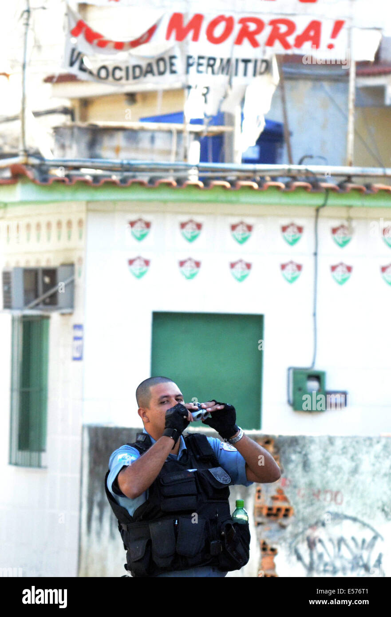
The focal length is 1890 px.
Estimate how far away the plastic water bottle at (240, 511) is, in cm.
943.0
